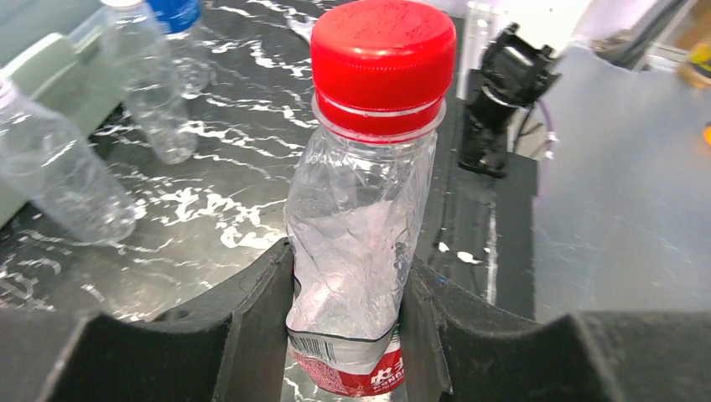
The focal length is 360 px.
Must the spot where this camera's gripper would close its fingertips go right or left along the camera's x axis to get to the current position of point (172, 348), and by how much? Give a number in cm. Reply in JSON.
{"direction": "left", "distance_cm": 2.1}

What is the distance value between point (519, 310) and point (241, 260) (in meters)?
0.318

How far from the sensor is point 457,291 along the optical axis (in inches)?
3.63

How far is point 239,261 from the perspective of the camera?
397 mm

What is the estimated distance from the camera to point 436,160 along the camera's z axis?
504 mm

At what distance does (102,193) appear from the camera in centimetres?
33.0

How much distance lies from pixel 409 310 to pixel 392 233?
0.025m

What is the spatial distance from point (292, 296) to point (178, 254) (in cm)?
30.7

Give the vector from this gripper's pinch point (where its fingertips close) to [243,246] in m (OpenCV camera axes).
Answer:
(-0.115, 0.029, 0.255)

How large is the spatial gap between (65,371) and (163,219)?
416 mm

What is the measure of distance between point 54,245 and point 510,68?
543 mm

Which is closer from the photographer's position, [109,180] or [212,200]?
[109,180]

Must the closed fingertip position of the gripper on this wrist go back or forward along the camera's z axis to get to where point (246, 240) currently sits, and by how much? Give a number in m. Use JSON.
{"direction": "forward", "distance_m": 0.260}

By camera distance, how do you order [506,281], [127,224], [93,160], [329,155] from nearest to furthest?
1. [329,155]
2. [93,160]
3. [127,224]
4. [506,281]

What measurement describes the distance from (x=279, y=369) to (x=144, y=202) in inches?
14.58

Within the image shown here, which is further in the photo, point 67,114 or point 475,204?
point 475,204

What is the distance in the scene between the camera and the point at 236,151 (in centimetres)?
46.4

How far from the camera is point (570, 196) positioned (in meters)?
0.500

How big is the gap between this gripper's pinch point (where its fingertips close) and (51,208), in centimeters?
28.0

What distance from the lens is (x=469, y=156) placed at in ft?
1.652

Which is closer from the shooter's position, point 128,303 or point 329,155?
point 329,155

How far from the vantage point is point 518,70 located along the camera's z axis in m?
0.419

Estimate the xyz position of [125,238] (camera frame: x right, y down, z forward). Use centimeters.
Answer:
(-24.4, 3.7, 39.2)

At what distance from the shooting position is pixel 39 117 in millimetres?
254

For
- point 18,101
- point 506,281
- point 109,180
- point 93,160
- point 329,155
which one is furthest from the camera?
point 506,281

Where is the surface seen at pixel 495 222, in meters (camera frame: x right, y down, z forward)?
(0.188, 0.023, 0.464)

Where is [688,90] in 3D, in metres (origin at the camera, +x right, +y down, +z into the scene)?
(0.620, -0.207, 0.653)
